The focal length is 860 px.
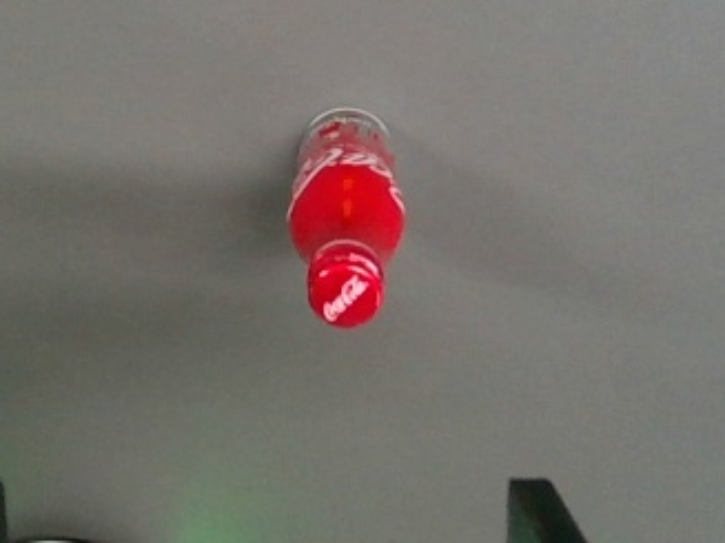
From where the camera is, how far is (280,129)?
46.9 centimetres

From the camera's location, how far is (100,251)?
494 mm

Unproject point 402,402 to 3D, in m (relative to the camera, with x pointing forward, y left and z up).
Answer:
(0.542, -0.024, -0.080)

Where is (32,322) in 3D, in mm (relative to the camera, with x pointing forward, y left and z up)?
(511, 202, -31)

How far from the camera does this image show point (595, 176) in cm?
48.7

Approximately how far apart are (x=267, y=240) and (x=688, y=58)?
0.252 meters

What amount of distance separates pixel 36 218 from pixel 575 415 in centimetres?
34.9

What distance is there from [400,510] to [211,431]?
13.5 centimetres

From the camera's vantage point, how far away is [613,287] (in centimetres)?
51.5

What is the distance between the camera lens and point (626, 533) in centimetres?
58.8

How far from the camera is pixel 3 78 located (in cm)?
45.2

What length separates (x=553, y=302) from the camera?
0.518 m

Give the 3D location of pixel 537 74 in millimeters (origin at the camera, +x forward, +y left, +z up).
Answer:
(463, -94, 107)

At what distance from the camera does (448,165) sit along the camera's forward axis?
0.481 meters

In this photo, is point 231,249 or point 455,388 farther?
point 455,388

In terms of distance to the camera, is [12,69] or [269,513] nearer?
[12,69]

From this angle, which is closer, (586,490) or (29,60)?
(29,60)

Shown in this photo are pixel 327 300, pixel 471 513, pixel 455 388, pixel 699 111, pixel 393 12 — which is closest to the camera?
pixel 327 300

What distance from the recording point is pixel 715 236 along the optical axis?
0.505 meters

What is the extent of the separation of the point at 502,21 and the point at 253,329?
0.229 meters

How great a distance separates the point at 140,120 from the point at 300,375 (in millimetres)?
183

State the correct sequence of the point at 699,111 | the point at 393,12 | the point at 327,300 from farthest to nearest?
the point at 699,111, the point at 393,12, the point at 327,300

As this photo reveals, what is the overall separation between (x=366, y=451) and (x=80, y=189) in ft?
0.794
